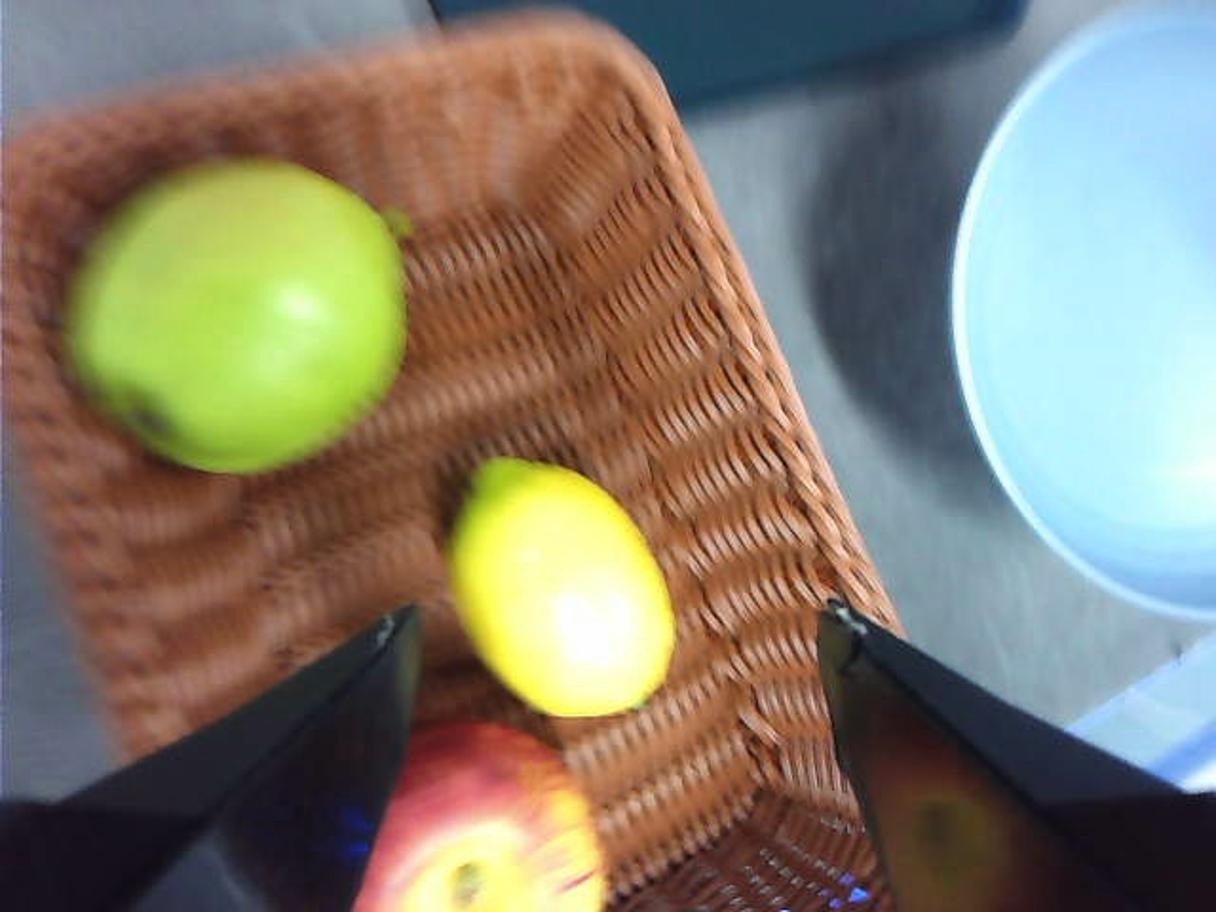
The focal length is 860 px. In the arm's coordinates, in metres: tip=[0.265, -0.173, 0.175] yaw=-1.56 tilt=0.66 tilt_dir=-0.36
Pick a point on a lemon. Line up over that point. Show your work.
Lemon: pixel (561, 588)
Where the gripper would land: (515, 653)
Offset right in the image ~ 0.011 m
Offset up in the image ~ 0.017 m
Image right, in the arm's axes = (cos(yaw), sin(yaw)) = (cos(-1.56), sin(-1.56)) = (0.011, -1.000)
Image up, in the arm's axes = (-sin(yaw), cos(yaw)) = (1.000, 0.011)
Move = offset right * image right + offset up * image up = 0.011 * (0.011, -1.000) + 0.017 * (1.000, 0.011) = (0.017, -0.011) m
Goal = tip + move = (0.265, -0.173) + (0.017, -0.011) = (0.282, -0.184) m
Length of the move = sqrt(0.017**2 + (-0.011)**2) = 0.02025 m
Lined up before the move (within 0.02 m)? 0.02025 >= 0.02, so no
